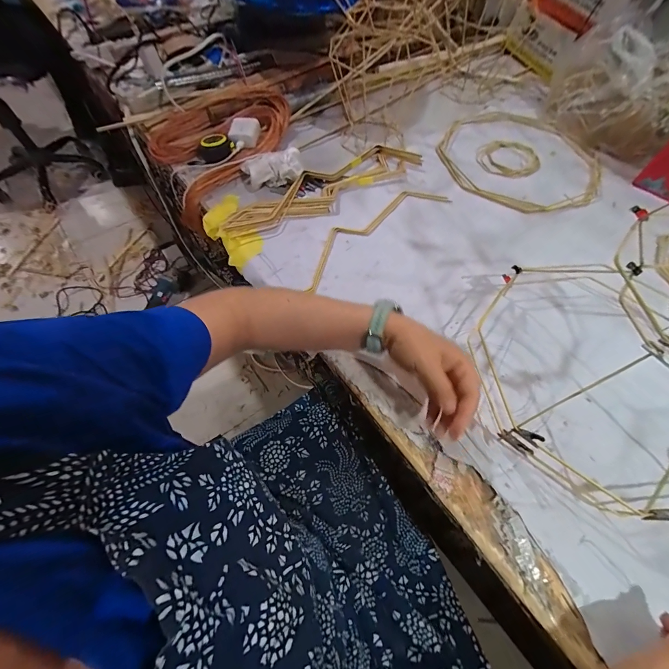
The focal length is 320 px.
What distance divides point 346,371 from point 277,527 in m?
0.204

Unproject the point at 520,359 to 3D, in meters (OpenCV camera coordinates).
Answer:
(0.269, 0.036, 0.456)

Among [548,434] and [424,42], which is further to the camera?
[424,42]

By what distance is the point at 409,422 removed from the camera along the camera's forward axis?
40.2 cm

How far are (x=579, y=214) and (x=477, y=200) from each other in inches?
7.45

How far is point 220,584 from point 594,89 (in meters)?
1.073

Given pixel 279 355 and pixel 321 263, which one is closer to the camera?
pixel 321 263

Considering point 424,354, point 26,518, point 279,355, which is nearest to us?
point 26,518

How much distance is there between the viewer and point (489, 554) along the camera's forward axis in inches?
13.48

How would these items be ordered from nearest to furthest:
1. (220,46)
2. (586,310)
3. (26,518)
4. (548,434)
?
(26,518), (548,434), (586,310), (220,46)

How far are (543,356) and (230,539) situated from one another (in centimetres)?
45.9

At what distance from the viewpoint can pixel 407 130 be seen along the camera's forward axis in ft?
2.394

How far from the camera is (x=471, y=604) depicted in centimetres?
85.5

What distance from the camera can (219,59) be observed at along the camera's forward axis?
804 mm

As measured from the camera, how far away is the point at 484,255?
54.8 cm

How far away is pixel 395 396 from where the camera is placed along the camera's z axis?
42.0 cm

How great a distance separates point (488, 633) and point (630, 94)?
130.3 centimetres

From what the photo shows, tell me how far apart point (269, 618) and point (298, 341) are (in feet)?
0.882

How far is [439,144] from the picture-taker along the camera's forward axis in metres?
0.708

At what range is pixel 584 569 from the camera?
33.2cm

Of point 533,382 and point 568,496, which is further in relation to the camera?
point 533,382

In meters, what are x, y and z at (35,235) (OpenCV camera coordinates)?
(-1.465, -0.486, 1.550)

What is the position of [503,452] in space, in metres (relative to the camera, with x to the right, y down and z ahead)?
(0.207, 0.144, 0.385)
